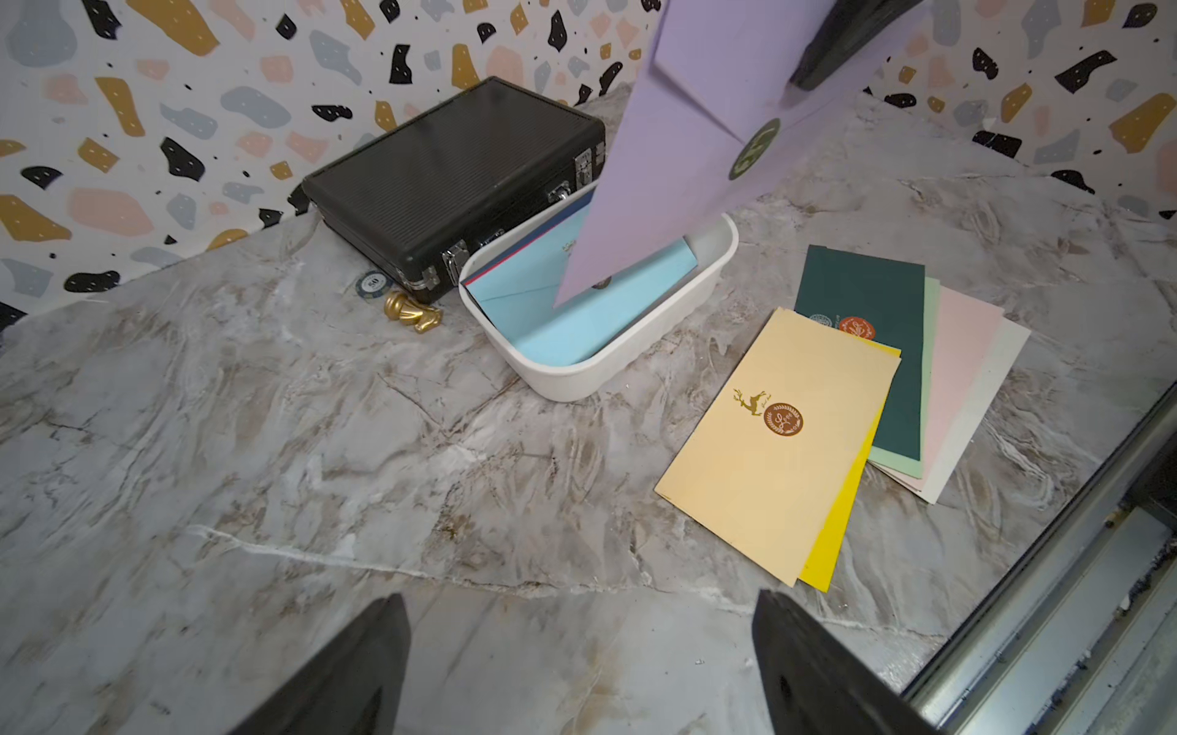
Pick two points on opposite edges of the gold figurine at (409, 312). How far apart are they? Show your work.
True size ≈ 5.6 cm
Edges: (385, 300), (437, 326)
Size in pixels = sqrt((437 - 385)^2 + (326 - 300)^2) = 58 px
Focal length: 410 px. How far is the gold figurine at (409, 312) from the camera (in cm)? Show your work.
Depth = focal length * true size / size in pixels = 410 * 5.6 / 58 = 39.6 cm
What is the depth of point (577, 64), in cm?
64.4
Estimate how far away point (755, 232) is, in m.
0.467
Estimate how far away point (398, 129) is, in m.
0.476
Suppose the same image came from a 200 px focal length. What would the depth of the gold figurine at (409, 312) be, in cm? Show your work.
Depth = focal length * true size / size in pixels = 200 * 5.6 / 58 = 19.3 cm
